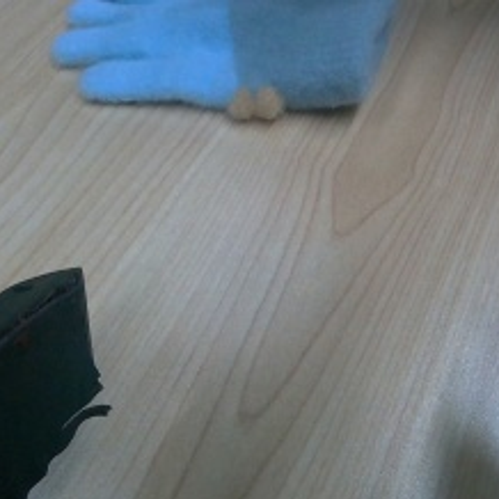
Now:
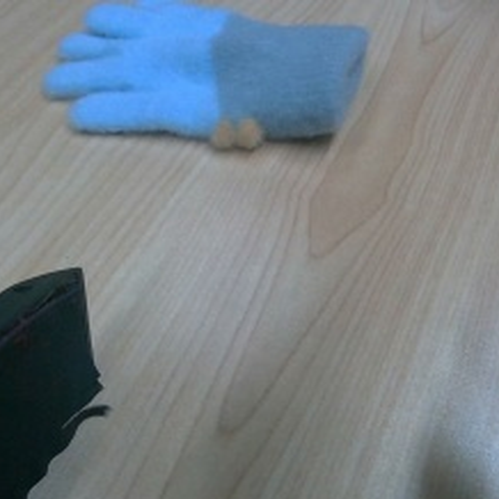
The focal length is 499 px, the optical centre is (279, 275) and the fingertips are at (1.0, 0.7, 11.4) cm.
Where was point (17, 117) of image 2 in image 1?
[25, 86]
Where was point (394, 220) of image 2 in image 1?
[423, 197]
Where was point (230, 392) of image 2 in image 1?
[251, 375]
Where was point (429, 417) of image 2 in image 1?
[462, 405]
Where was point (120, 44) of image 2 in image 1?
[132, 9]
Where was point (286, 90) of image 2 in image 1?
[309, 57]
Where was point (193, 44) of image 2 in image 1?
[209, 9]
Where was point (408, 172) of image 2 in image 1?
[437, 146]
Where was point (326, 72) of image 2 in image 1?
[351, 38]
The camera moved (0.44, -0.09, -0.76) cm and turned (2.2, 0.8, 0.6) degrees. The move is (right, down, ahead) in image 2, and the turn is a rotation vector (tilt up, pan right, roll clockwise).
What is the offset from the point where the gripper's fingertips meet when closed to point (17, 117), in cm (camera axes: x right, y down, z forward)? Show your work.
Same point in image 1: (25, 86)
Lens distortion: small
With the camera's turn undone = (25, 86) rotated by (-2.2, -0.8, -0.6) degrees = (18, 109)
Parallax in y = 109 - 117 = -8 px, too small to triangulate
Depth ≈ 19.8 cm
Right of the camera = (x - centre x) × depth / focal length = (17 - 279) × 19.8 / 499 = -10.4 cm
Down from the camera = (y - centre y) × depth / focal length = (117 - 275) × 19.8 / 499 = -6.3 cm
From the fingertips = (right, down, depth) - fingertips = (-10.4, -6.3, 19.8) - (1.0, 0.7, 11.4) = (-11.4, -7.0, 8.4) cm
Between the fingers? no
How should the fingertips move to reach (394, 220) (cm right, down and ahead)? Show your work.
Same point in image 1: (423, 197)
Lens distortion: small
With the camera's turn undone = (423, 197) rotated by (-2.2, -0.8, -0.6) degrees = (414, 215)
Parallax in x = 414 - 394 = 20 px
Pixels from centre = 414 - 279 = 135 px
Depth = (focal length × move right - pixels from centre × move ahead) / parallax = (499 × 0.44 - 135 × (-0.76)) / 20 = (219.56 - (-102.6)) / 20 = 322.16 / 20 = 16.1 cm
Right of the camera = (x - centre x) × depth / focal length = (394 - 279) × 16.1 / 499 = 3.7 cm
Down from the camera = (y - centre y) × depth / focal length = (220 - 275) × 16.1 / 499 = -1.8 cm
From the fingertips = (right, down, depth) - fingertips = (3.7, -1.8, 16.1) - (1.0, 0.7, 11.4) = (2.7, -2.5, 4.7) cm
Between the fingers? no
